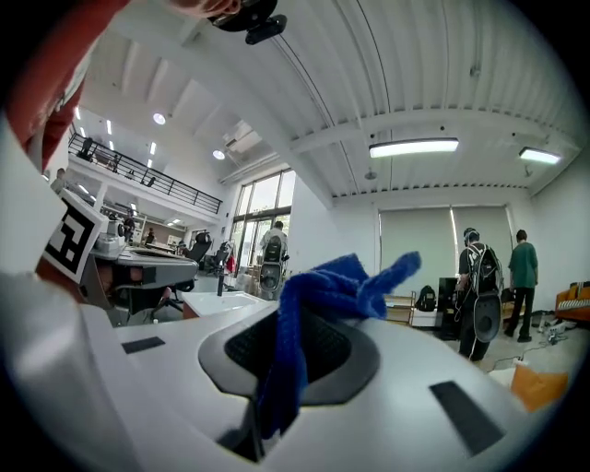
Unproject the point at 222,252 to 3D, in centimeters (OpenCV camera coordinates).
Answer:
(-262.0, 62.7, 473.3)

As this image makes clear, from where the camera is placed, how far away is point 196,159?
211.56 inches

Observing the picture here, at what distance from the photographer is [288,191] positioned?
4.781 metres

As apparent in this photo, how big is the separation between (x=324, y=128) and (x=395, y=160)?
1.286 m

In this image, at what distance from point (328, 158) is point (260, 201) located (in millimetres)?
3907

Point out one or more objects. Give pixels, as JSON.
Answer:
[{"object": "blue cloth", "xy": [318, 298]}]

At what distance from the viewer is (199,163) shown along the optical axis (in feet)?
18.164

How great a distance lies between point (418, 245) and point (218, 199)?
8173 millimetres

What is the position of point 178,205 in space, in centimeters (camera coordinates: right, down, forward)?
(-521.6, -133.7, 513.9)

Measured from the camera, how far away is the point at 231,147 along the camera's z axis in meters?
4.946

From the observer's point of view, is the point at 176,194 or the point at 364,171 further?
the point at 176,194

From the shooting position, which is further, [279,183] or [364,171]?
[279,183]

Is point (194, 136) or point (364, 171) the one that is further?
point (194, 136)

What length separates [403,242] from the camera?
8.257 ft

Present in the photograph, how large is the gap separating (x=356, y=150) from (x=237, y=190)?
5899 millimetres

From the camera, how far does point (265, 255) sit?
2.271m

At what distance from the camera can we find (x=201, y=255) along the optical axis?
1.545 metres

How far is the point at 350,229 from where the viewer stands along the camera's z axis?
10.126 ft
